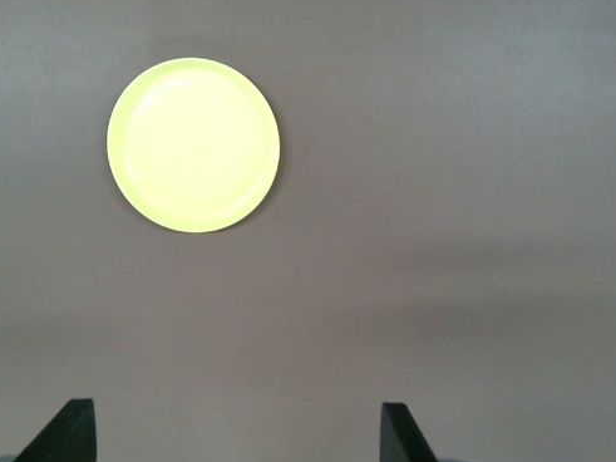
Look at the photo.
Input: Estimate the distance from the camera to the surface at (x=521, y=399). Round it.
Output: 63 cm
Input: How long would a straight line from the yellow plate located at (x=193, y=146) to the surface at (x=492, y=399) be? Round it.
Output: 48 cm
Input: Next, the distance between the surface at (x=197, y=180) and the surface at (x=487, y=33). Round it.
Output: 35 cm
Input: Can you tell how far the surface at (x=492, y=399) is from the camera? Round it.
Output: 62 cm
Input: Say which is nearer to the lens: the surface at (x=487, y=33) or the surface at (x=550, y=437).
Output: the surface at (x=487, y=33)
Input: What's the distance from my viewpoint to the yellow plate located at (x=193, y=146)? Round it.
Output: 53 cm
